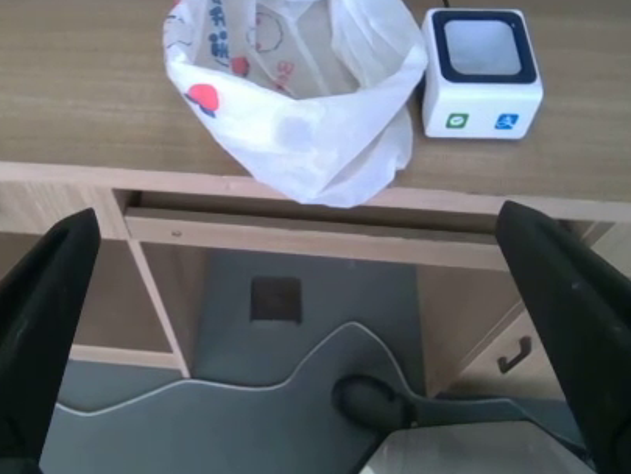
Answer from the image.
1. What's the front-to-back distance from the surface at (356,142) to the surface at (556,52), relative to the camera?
Measured from the camera, the surface at (556,52) sits behind the surface at (356,142) by 171 millimeters.
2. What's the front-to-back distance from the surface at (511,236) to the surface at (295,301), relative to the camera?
Measured from the camera, the surface at (295,301) sits behind the surface at (511,236) by 1064 millimeters.
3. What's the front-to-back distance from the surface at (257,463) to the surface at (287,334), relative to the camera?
Measured from the camera, the surface at (287,334) sits behind the surface at (257,463) by 156 millimeters.
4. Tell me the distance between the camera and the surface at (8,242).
The z-distance from the camera to the surface at (8,242) is 797 millimeters.
